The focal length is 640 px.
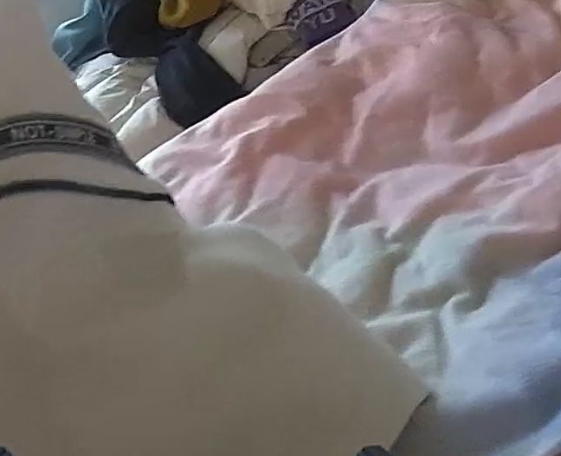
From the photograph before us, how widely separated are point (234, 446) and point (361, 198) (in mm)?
221

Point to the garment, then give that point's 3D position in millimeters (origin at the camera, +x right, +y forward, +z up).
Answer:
(106, 356), at (-57, 204, -42)

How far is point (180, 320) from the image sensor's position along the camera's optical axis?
21.7 cm

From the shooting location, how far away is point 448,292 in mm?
307

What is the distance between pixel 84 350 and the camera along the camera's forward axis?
0.661ft

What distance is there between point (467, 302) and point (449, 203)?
0.272 feet

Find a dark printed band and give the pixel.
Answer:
[45,138]

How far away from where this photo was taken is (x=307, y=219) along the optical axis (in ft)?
1.305

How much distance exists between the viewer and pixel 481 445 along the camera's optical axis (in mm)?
225

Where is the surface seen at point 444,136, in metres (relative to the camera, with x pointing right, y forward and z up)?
(0.108, 0.412, 0.061)

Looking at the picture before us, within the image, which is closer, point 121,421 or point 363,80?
point 121,421

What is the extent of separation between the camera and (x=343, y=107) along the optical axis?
1.564 ft

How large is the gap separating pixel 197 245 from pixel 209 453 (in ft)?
0.243

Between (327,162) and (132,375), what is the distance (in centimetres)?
26.6

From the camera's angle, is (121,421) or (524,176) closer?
(121,421)

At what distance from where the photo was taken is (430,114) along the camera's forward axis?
431 mm

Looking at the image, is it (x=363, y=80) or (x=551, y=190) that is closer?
(x=551, y=190)

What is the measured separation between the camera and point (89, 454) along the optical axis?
198 mm

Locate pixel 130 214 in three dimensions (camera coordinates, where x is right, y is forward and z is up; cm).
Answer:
(-5.3, 22.5, 0.5)
